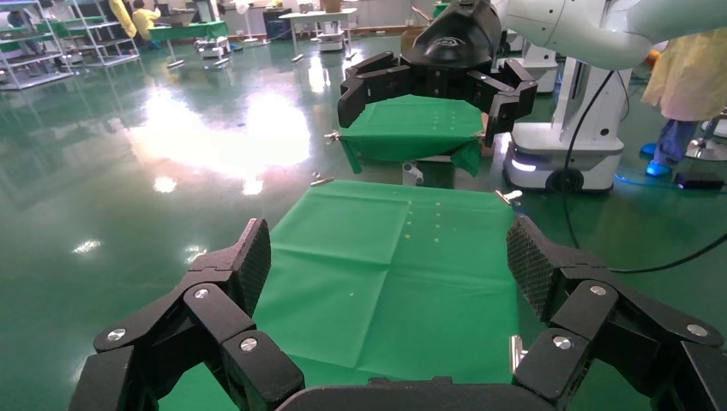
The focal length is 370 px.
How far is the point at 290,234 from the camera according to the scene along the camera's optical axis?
883mm

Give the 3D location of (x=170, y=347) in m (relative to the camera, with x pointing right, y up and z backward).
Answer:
(-0.051, -0.036, -0.098)

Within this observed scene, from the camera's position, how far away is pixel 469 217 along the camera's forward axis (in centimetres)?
95.8

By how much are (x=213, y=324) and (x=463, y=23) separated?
29.9cm

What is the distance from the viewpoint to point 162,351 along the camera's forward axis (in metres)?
0.10

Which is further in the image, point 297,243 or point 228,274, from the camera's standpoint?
point 297,243

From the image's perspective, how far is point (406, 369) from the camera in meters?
0.60

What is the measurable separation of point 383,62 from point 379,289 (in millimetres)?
525

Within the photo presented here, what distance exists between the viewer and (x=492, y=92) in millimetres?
253

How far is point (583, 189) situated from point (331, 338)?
1645 mm

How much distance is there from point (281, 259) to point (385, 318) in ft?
0.88

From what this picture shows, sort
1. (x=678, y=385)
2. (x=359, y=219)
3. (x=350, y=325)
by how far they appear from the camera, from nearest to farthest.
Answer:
(x=678, y=385), (x=350, y=325), (x=359, y=219)

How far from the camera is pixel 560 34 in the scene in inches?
18.38

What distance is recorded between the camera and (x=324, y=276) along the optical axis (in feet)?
2.52

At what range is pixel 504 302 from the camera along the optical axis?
72.5cm

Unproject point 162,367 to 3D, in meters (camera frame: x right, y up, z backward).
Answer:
(-0.054, -0.042, -0.098)

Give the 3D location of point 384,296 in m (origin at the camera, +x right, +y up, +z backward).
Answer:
(0.039, -0.170, -0.730)

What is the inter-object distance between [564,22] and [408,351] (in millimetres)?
532

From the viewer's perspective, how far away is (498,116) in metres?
0.23

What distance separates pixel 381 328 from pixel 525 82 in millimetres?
522

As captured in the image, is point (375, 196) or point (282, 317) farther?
point (375, 196)

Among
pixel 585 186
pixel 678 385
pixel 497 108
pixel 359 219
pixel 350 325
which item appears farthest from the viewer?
pixel 585 186

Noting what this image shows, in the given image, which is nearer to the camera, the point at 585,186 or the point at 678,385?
the point at 678,385
